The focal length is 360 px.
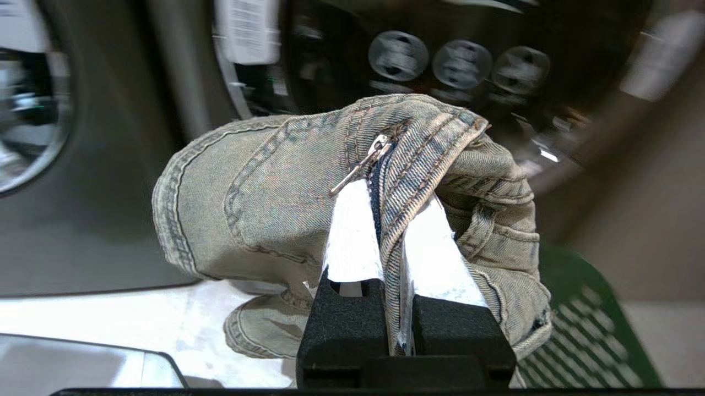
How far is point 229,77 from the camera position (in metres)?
0.399

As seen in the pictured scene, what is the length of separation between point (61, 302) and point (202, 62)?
63.9 centimetres

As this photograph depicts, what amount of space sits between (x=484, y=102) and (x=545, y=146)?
0.428 feet

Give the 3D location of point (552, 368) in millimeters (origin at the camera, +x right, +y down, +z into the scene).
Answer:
(336, 295, 601)

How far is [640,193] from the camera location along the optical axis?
576 millimetres

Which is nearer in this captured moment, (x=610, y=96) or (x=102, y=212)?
(x=610, y=96)

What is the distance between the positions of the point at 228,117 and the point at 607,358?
0.619 m

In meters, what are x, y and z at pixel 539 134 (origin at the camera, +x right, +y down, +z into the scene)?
(0.258, -0.086, 0.497)

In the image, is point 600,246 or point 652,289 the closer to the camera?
point 600,246

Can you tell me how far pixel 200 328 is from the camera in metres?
0.714

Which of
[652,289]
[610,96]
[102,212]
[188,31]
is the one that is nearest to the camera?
[188,31]

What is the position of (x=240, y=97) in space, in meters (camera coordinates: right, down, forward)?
(-0.134, -0.116, 0.418)

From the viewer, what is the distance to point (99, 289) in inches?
28.27

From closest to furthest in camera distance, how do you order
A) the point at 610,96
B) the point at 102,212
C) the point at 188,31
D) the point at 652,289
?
the point at 188,31 → the point at 610,96 → the point at 102,212 → the point at 652,289

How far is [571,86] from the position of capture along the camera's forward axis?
0.449 metres

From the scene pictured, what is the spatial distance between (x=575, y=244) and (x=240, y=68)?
67.2 centimetres

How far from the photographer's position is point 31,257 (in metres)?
0.619

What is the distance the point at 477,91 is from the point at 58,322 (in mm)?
851

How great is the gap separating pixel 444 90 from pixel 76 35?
1.350 feet

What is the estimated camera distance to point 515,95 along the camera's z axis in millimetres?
444

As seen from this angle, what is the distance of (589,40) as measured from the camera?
0.405m

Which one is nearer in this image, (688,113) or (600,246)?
(688,113)

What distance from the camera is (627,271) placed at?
753mm
